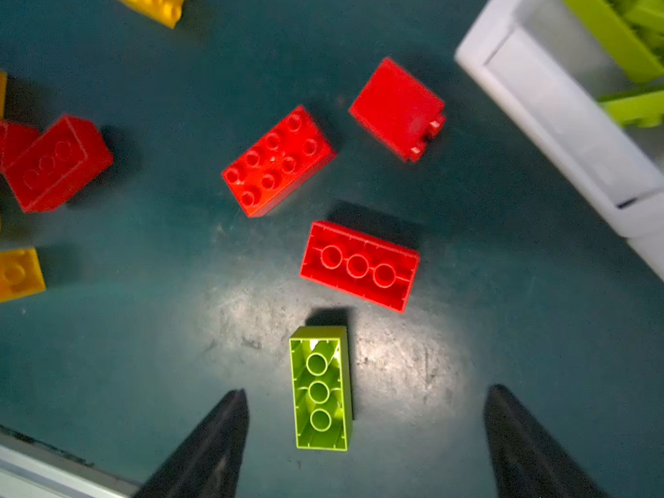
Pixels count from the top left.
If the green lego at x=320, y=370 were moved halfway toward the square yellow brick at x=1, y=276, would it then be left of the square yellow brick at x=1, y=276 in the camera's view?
No.
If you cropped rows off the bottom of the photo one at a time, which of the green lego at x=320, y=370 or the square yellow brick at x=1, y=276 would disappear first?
The green lego.
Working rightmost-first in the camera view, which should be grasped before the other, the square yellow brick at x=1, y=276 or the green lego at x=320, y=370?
The green lego.
